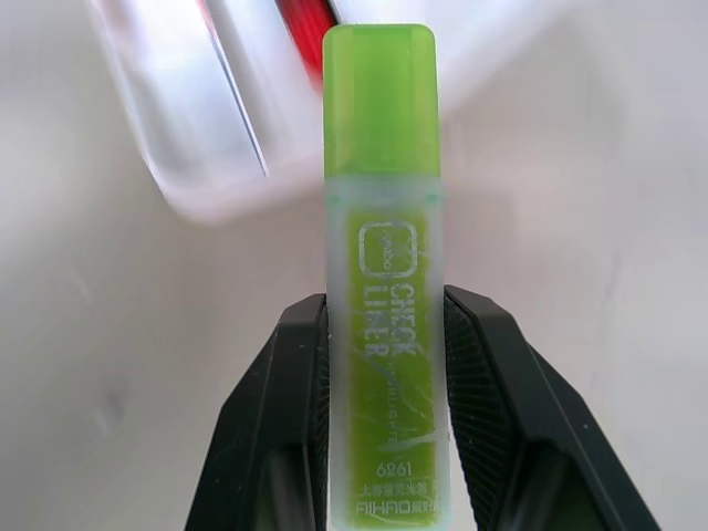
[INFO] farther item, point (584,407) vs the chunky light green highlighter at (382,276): the chunky light green highlighter at (382,276)
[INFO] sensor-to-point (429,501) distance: 3 in
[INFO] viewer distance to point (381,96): 3 in
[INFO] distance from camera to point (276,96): 7 in
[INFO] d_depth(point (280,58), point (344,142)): 4 in
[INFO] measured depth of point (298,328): 3 in
